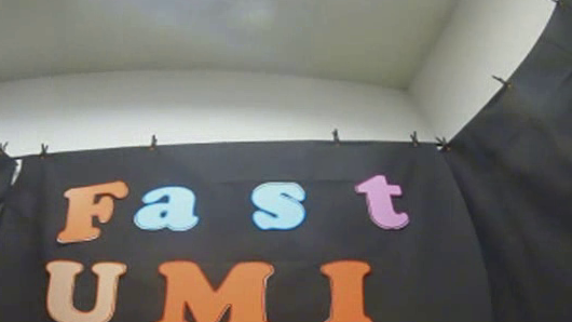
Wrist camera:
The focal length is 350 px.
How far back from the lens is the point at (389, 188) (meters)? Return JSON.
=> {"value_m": 1.292}
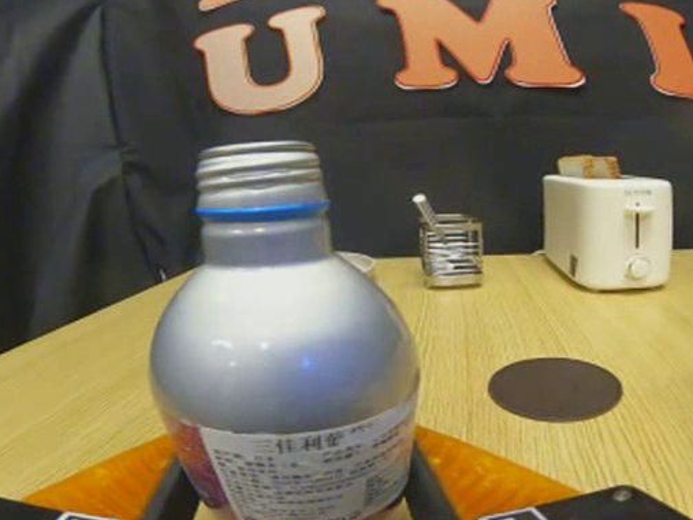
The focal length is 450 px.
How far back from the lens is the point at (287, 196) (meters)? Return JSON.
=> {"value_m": 0.095}
